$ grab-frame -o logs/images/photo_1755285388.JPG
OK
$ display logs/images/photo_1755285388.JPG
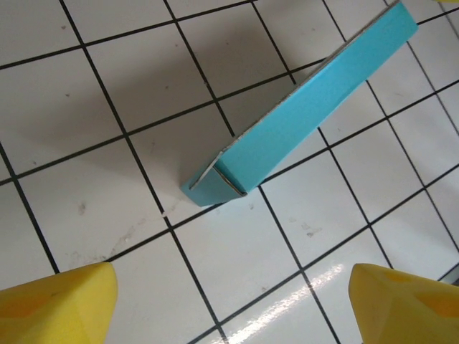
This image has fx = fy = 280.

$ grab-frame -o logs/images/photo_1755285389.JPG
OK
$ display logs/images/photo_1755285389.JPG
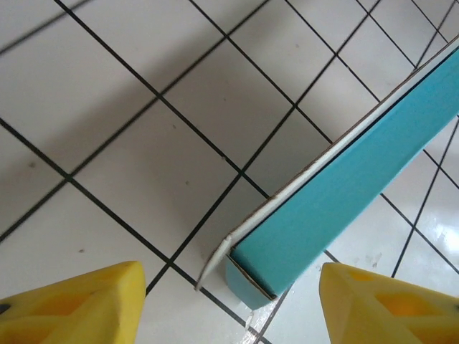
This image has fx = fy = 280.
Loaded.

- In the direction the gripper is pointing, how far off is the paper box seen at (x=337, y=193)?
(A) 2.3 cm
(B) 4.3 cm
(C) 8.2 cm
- (B) 4.3 cm
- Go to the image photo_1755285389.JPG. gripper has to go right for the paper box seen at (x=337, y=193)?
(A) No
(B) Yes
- (B) Yes
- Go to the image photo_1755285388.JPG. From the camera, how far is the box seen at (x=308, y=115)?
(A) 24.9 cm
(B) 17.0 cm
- (B) 17.0 cm
